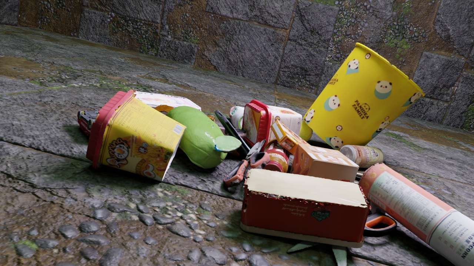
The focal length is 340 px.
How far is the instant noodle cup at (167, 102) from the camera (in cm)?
90.7
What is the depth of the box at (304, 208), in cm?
48.1
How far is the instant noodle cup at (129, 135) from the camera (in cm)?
55.3
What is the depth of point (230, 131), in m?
0.755
